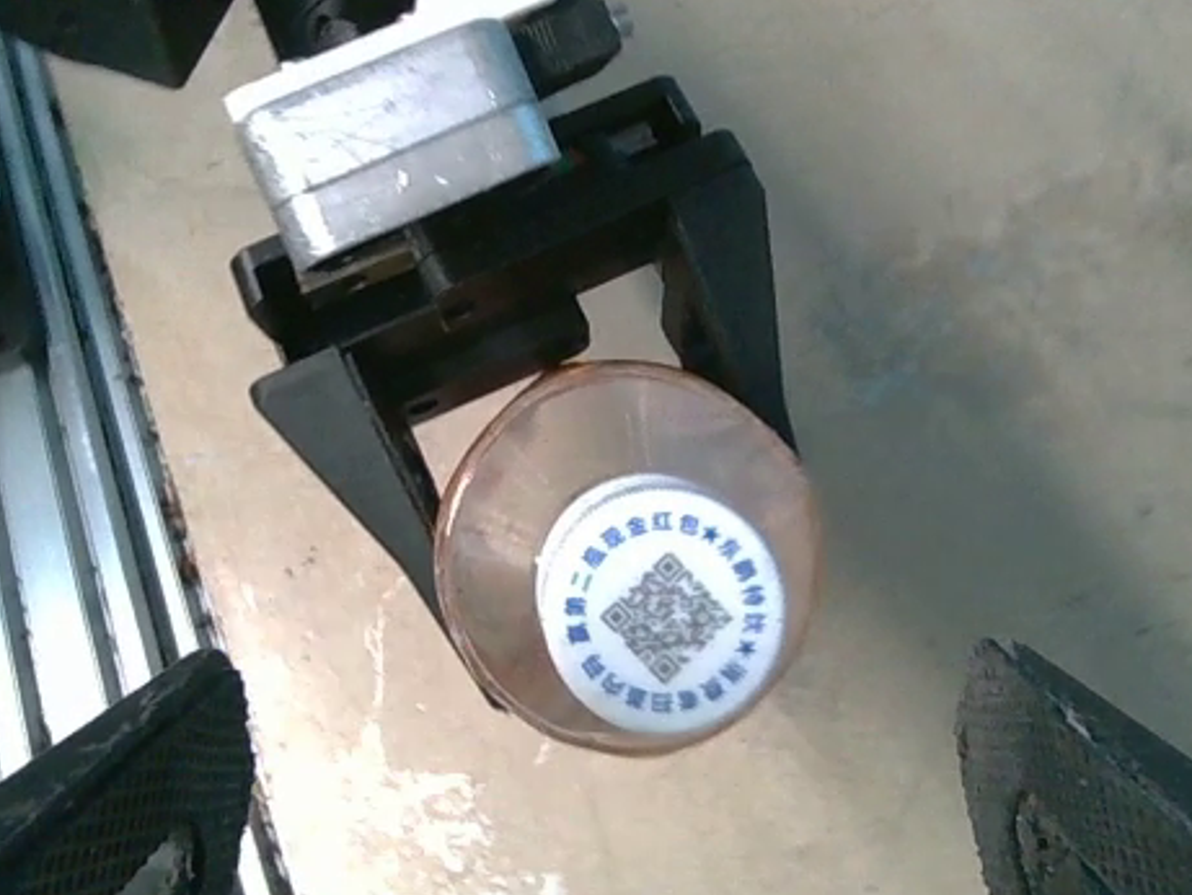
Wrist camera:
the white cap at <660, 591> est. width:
3 cm
